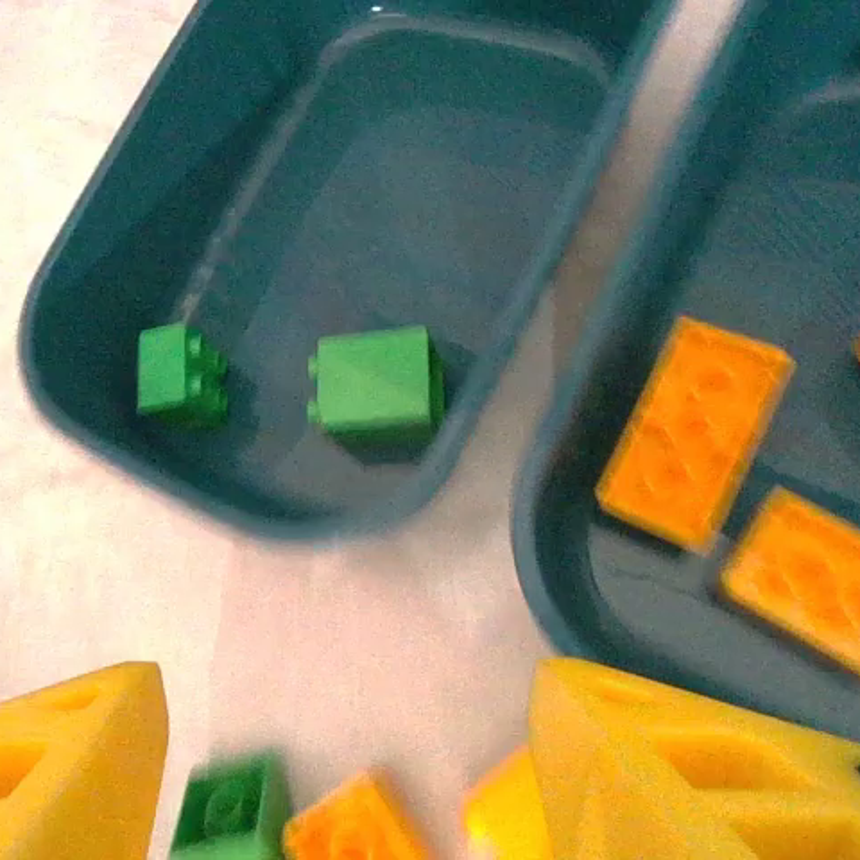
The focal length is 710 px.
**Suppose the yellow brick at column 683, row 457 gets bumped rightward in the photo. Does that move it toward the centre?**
no

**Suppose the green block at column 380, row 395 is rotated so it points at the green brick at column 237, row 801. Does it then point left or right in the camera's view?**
left

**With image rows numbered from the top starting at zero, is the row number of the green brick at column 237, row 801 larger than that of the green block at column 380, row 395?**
yes

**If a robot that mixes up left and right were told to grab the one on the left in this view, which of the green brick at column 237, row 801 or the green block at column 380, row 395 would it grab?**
the green block

